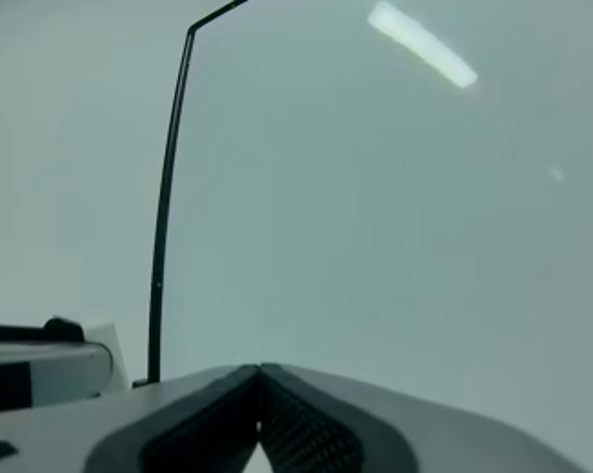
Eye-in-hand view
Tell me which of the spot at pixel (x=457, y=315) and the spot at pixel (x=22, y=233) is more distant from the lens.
the spot at pixel (x=22, y=233)
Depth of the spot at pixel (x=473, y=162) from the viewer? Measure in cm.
around 18.9 cm
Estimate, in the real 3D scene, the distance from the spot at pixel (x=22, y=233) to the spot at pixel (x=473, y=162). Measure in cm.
around 71.9 cm
